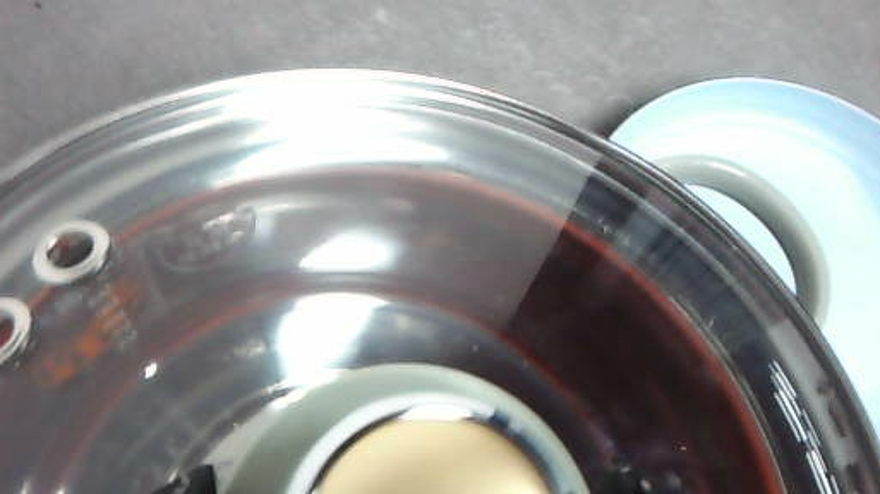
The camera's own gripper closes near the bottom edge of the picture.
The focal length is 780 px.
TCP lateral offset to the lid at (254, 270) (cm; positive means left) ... +4.4
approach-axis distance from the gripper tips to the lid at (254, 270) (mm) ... 97
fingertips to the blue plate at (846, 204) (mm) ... 357
